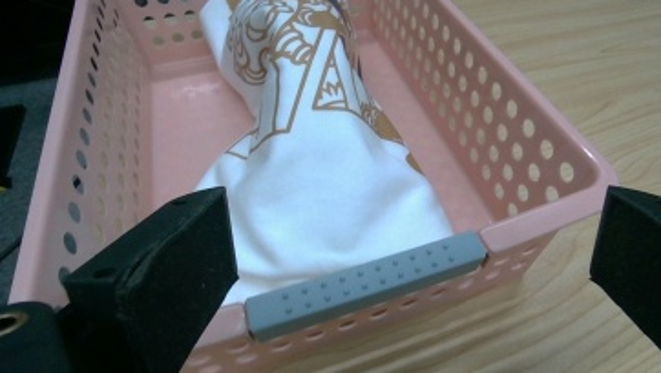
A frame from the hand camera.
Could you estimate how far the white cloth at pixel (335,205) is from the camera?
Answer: 0.178 m.
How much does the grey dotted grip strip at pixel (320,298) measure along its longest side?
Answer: 0.078 m.
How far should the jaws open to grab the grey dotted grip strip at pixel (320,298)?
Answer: 0.013 m.
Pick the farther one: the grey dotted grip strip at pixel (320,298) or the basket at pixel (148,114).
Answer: The basket.
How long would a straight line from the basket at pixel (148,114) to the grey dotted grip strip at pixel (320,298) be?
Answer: 0.240 m.
